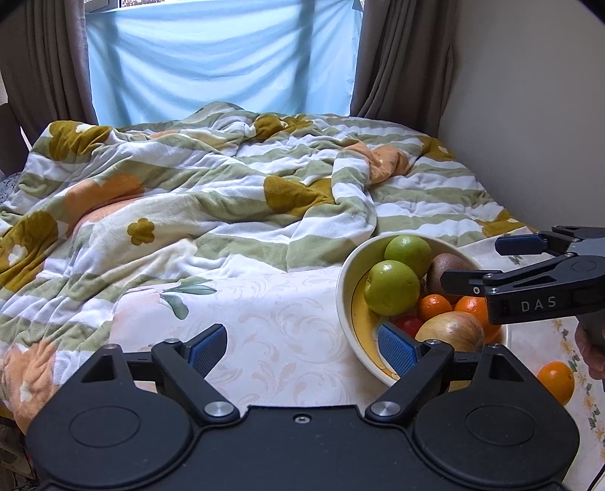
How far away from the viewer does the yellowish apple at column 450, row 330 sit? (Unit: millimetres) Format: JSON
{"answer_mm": 186}
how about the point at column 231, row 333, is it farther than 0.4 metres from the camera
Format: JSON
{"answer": false}
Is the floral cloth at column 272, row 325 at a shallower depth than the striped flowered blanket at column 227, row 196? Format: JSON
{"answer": true}
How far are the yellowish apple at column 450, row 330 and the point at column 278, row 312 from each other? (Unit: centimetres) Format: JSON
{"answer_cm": 16}
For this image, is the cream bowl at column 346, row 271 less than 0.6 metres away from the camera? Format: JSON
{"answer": true}
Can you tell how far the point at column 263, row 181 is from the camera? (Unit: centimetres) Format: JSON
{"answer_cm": 63}
